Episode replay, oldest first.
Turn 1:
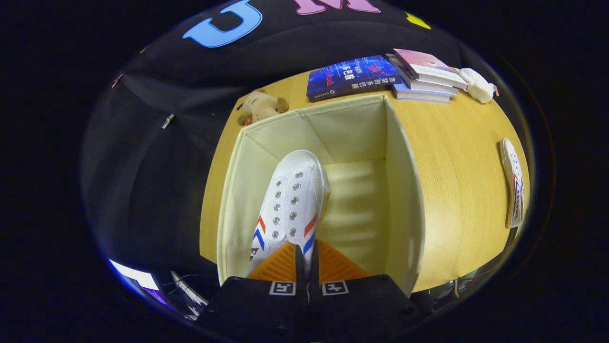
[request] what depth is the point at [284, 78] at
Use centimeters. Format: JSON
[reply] {"estimate_cm": 55.5}
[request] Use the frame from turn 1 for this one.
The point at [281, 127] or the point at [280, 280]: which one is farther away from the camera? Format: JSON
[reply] {"estimate": "point at [281, 127]"}
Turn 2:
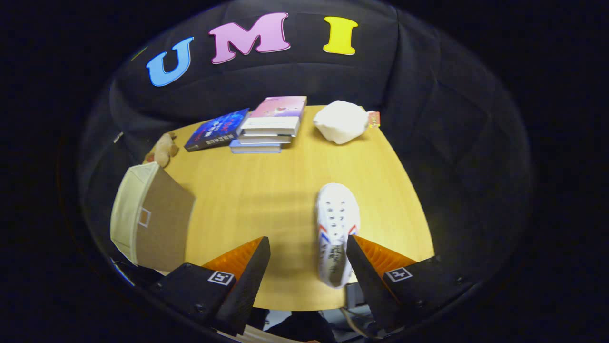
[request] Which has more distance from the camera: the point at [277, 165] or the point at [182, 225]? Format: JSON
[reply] {"estimate": "point at [277, 165]"}
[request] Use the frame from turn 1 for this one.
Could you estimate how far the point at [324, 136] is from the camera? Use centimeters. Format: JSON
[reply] {"estimate_cm": 21.5}
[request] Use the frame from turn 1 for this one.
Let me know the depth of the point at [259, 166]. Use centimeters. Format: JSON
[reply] {"estimate_cm": 22.6}
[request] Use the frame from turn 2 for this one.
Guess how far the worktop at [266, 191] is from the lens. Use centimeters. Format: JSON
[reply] {"estimate_cm": 37.4}
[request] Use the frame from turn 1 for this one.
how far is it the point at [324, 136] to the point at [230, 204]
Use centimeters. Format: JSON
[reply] {"estimate_cm": 16.4}
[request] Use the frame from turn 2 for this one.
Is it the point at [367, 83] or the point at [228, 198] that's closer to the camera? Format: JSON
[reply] {"estimate": "point at [228, 198]"}
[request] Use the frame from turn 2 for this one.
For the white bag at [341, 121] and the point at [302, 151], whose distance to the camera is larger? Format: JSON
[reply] {"estimate": "point at [302, 151]"}
